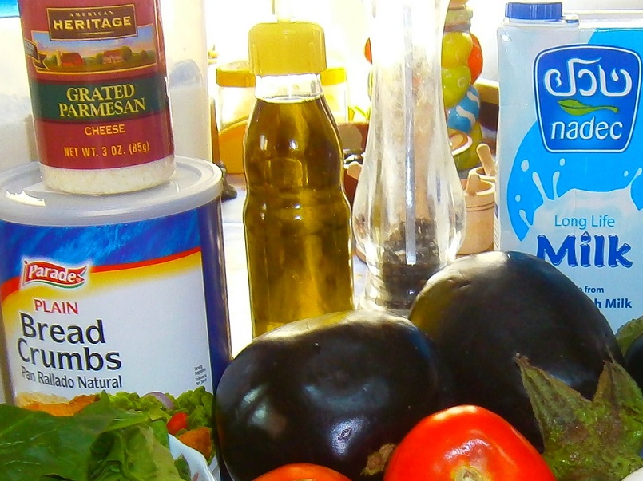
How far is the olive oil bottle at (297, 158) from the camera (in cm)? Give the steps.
Edges: (287, 19), (297, 321)
True size ≈ 15.9 cm
Size in pixels = √((297 − 287)² + (321 − 19)²) = 302 px
Focal length ≈ 1240 px
Distance from the camera = focal length × true size ÷ size in pixels = 1240 × 15.9 ÷ 302 = 65.3 cm
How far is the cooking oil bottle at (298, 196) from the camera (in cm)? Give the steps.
Edges: (292, 21), (300, 319)
True size ≈ 15.8 cm
Size in pixels = √((300 − 292)² + (319 − 21)²) = 298 px
Distance from the camera = focal length × true size ÷ size in pixels = 1240 × 15.8 ÷ 298 = 65.7 cm
